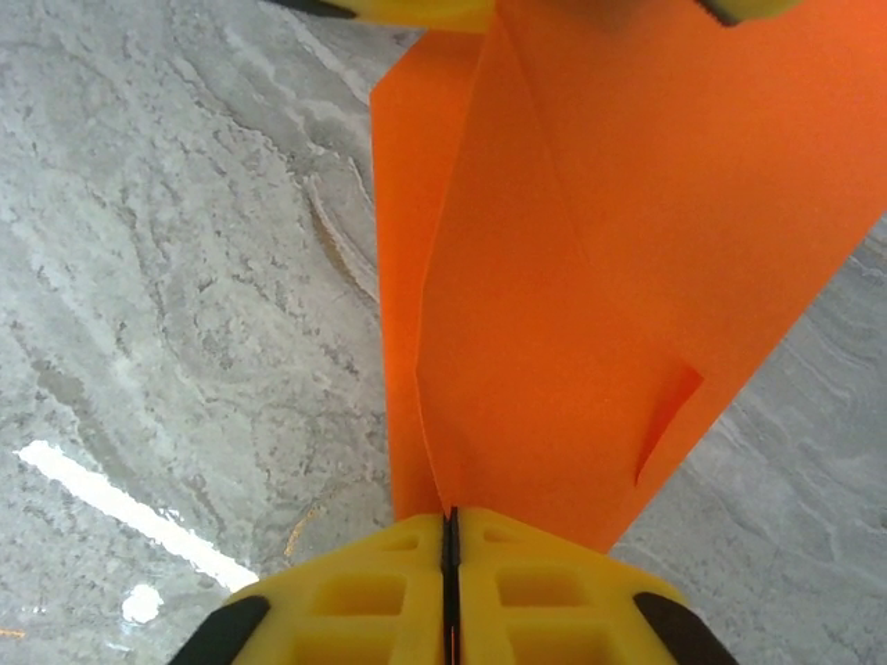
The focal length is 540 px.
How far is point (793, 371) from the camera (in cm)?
11.1
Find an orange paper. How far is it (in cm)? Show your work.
Position in the image: (624, 187)
Edges: (381, 274), (830, 274)
Span in the image = 830 - 381 = 449 px
Physical span ≈ 9.3 cm
Distance from the camera = focal length · physical span / span in the image = 540 · 9.3 / 449 = 11.2 cm
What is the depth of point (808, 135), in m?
0.112
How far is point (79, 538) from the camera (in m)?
0.099
